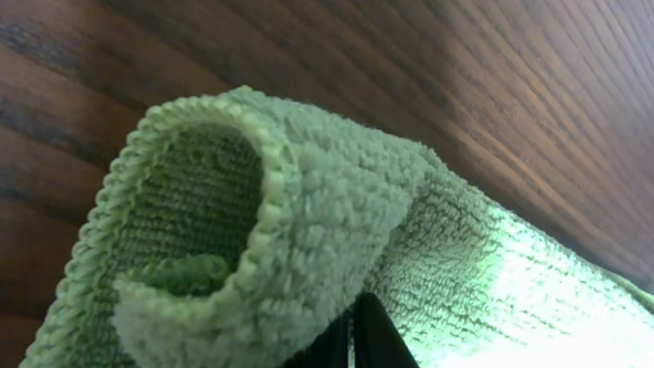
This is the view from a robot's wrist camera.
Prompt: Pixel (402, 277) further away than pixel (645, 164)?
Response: no

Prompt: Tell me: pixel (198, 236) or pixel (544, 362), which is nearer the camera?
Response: pixel (198, 236)

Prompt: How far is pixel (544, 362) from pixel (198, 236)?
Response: 132 mm

